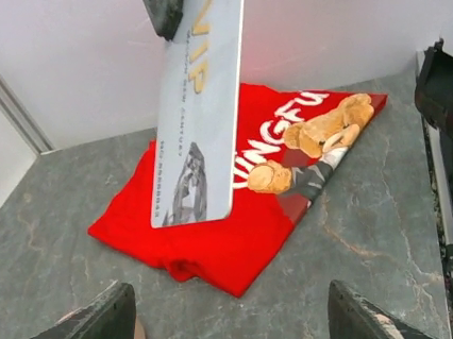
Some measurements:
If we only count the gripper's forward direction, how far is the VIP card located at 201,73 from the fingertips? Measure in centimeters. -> 3.3 cm or so.
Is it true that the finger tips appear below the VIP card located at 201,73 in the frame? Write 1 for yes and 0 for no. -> 1.
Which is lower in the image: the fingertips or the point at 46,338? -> The point at 46,338 is lower in the image.
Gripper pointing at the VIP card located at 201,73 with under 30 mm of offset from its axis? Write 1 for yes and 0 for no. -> 0
